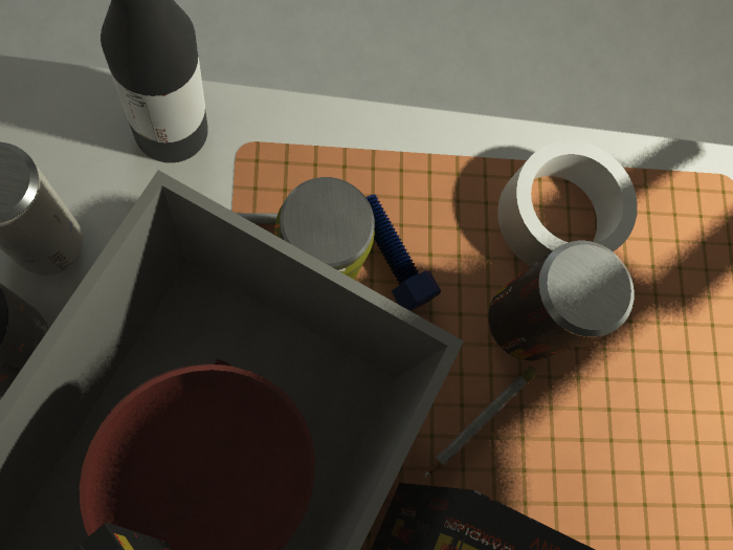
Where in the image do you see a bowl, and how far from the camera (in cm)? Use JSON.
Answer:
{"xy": [203, 468], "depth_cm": 47.4}

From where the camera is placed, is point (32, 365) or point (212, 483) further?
point (212, 483)

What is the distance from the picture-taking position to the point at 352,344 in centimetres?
55.4

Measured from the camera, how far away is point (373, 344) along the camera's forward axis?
52.0cm

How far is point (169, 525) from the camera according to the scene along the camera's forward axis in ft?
1.521

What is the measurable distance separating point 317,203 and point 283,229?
2.9cm

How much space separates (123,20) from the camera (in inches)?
17.44

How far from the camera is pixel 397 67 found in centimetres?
161.3

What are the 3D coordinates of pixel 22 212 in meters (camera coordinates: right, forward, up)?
(-0.208, 0.454, 0.038)

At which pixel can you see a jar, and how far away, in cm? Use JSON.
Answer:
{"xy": [328, 223], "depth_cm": 48.7}

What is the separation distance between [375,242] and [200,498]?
23.9 centimetres

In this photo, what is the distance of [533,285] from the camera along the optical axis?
51.3 centimetres

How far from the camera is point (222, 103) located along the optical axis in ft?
2.065

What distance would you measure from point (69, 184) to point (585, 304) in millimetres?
400

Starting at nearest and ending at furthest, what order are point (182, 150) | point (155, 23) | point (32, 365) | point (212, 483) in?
point (32, 365) → point (155, 23) → point (212, 483) → point (182, 150)

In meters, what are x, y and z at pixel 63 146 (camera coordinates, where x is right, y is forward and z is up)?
(-0.243, 0.601, 0.103)

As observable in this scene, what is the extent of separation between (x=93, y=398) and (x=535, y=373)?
1.098 feet

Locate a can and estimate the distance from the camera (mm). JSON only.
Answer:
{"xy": [15, 206], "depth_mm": 451}

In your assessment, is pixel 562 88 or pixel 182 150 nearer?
pixel 182 150

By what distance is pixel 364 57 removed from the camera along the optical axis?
1.608m
